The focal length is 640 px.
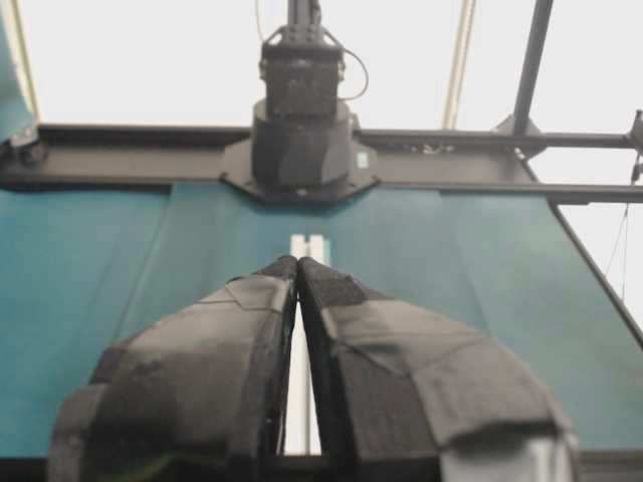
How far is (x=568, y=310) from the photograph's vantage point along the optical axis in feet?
1.790

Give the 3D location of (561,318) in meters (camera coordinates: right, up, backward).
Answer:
(0.212, -0.069, -0.538)

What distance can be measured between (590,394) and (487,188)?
1.013ft

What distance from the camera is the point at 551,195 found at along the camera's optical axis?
72.2cm

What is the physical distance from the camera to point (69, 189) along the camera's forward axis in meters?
0.694

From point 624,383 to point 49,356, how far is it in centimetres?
42.7

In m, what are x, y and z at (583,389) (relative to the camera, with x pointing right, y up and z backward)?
(0.202, -0.113, -0.471)

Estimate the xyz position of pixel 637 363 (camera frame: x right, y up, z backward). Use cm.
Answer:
(25.3, -9.7, -49.1)

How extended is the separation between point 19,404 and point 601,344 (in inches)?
17.26

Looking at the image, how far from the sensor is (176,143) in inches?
30.94

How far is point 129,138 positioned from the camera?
785 millimetres

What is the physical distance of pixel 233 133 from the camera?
78.5cm

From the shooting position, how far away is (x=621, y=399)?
1.516 ft

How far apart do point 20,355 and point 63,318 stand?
0.155 ft

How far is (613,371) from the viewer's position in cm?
48.6

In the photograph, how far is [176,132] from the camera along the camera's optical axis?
2.567 feet
